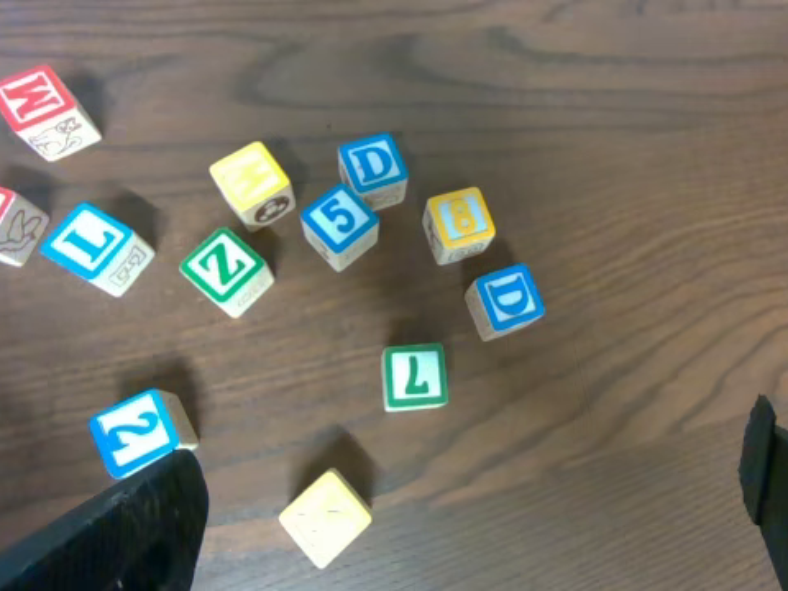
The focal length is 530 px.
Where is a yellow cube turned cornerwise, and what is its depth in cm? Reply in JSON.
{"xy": [324, 517], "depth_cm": 23.9}
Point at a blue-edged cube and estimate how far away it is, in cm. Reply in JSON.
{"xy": [506, 304], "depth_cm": 28.3}
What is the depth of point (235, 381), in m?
0.276
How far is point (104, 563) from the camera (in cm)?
7.0
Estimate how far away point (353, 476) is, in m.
0.274
